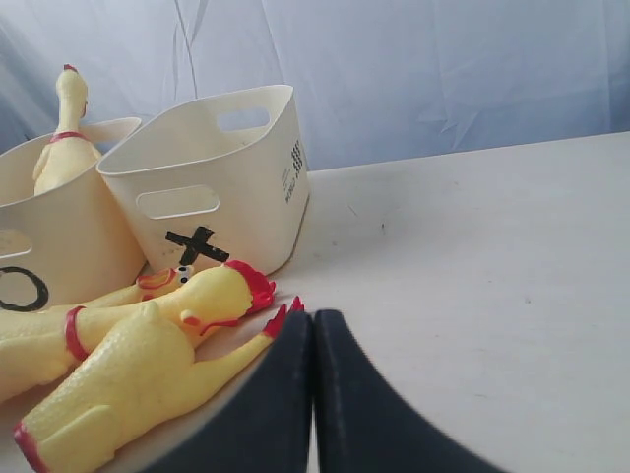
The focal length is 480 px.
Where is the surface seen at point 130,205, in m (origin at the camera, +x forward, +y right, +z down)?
(0.457, -0.172, -0.010)

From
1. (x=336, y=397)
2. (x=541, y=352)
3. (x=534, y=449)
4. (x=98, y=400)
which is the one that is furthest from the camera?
(x=541, y=352)

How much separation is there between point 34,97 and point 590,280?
1047 mm

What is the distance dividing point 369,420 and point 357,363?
0.061ft

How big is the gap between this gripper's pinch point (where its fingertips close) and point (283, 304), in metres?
0.335

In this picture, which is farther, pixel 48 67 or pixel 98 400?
pixel 48 67

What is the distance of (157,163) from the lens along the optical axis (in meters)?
0.569

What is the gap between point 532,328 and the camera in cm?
36.5

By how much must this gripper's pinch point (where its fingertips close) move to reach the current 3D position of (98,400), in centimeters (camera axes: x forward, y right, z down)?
(20.2, -14.1, 9.0)

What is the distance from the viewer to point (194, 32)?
0.772 meters

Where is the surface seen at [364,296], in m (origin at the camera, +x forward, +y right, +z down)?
(0.441, 0.046, 0.073)

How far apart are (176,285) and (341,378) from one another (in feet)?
1.280

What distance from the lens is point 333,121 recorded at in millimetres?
804

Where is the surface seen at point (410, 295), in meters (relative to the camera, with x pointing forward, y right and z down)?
(0.428, 0.086, 0.070)

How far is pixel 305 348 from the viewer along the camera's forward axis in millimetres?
95

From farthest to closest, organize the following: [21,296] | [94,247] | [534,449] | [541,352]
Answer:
[94,247] > [21,296] > [541,352] > [534,449]

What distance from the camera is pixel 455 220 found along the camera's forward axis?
514 millimetres

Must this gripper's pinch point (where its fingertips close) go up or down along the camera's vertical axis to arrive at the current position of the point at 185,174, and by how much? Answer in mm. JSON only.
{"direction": "up", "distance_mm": 68}

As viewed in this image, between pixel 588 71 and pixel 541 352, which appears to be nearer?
pixel 541 352

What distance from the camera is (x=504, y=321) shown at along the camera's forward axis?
377 millimetres

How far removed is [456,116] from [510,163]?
19.0 cm

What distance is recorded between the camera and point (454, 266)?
0.449 m

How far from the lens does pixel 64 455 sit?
0.988ft

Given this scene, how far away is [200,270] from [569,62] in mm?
582

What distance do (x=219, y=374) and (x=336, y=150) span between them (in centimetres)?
53.0

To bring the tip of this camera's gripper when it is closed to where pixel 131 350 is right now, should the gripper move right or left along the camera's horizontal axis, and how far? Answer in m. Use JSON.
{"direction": "left", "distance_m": 0.128}

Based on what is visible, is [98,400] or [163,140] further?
[163,140]
